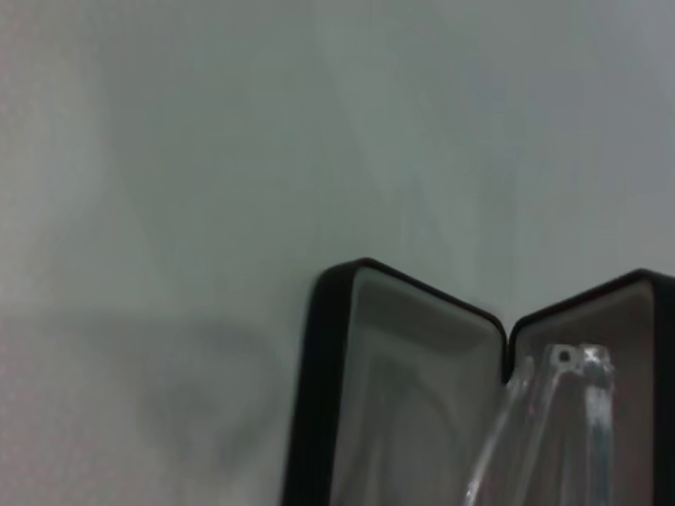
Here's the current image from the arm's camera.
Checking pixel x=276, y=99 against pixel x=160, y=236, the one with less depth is pixel x=160, y=236.
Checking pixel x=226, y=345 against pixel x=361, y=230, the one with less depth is pixel x=226, y=345.
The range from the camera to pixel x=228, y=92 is 20.6 cm.
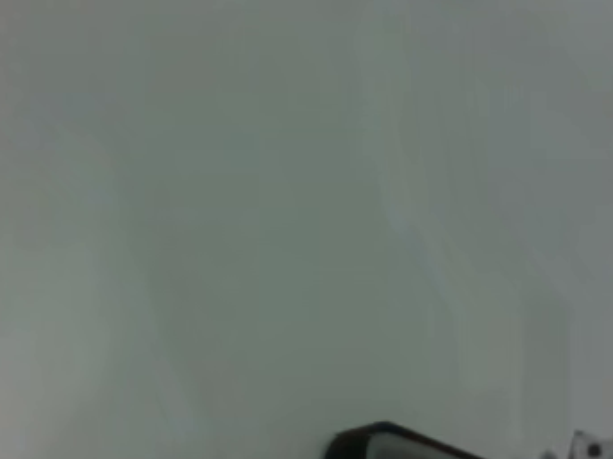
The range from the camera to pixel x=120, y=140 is 22.8 cm.
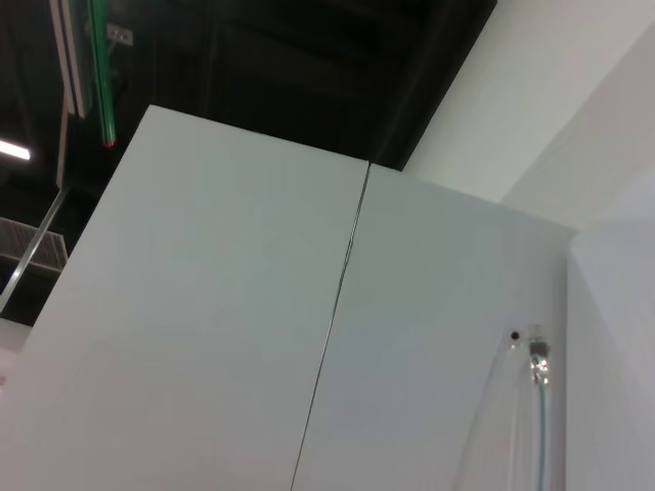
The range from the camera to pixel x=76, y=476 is 72.0 cm.
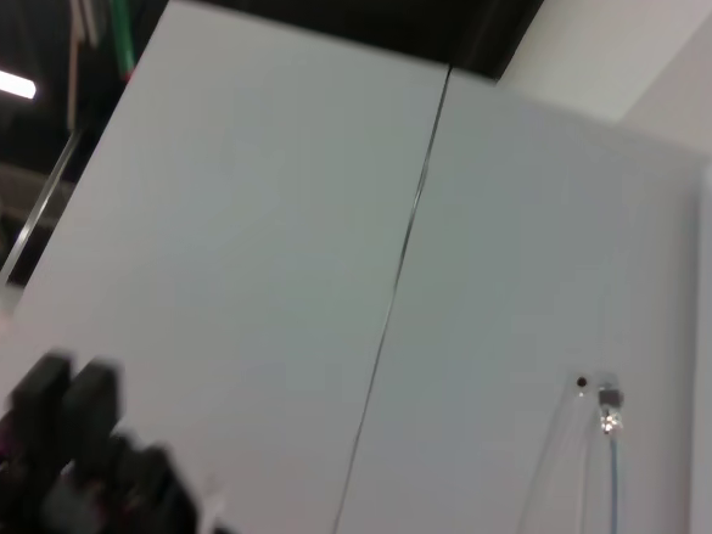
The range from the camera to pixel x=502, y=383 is 76.3 cm.
